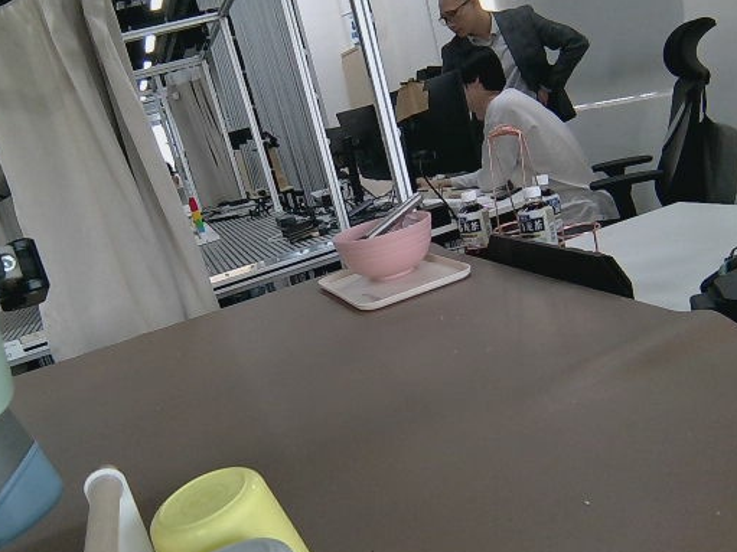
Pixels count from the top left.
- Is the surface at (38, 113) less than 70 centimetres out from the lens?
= no
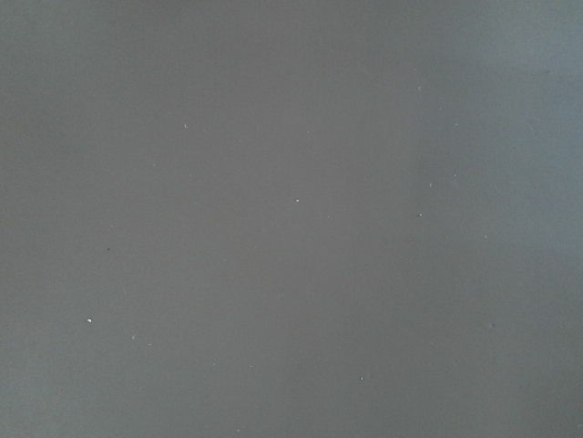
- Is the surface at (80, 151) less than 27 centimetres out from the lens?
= no
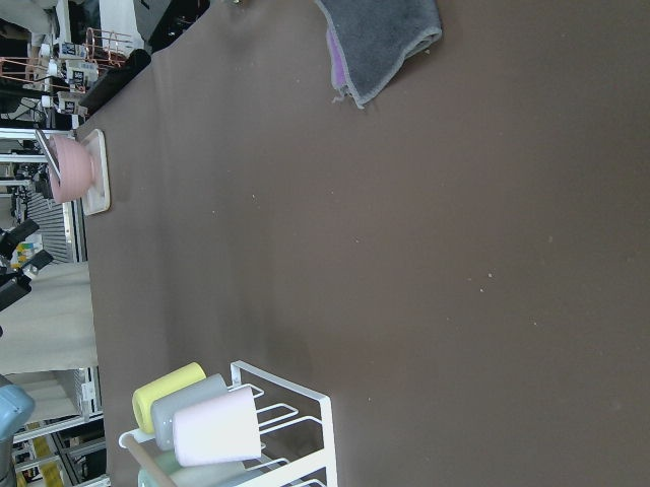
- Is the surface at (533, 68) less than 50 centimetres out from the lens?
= yes
